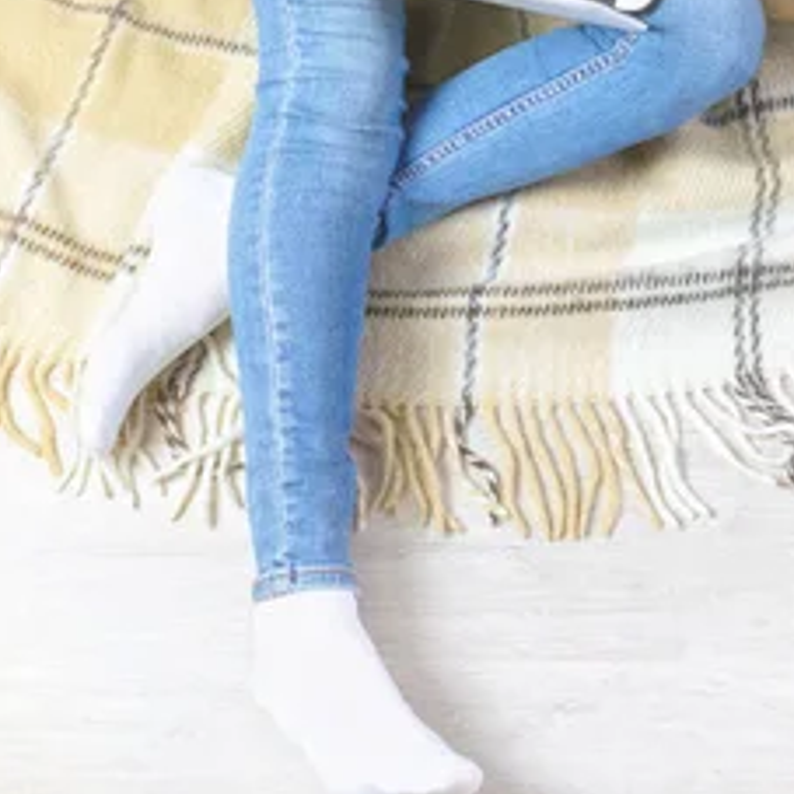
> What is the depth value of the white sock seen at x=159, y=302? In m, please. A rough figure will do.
1.6
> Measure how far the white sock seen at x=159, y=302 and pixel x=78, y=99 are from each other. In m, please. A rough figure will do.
0.2
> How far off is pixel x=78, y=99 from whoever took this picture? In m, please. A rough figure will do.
1.7
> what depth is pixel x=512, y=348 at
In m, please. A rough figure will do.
1.6
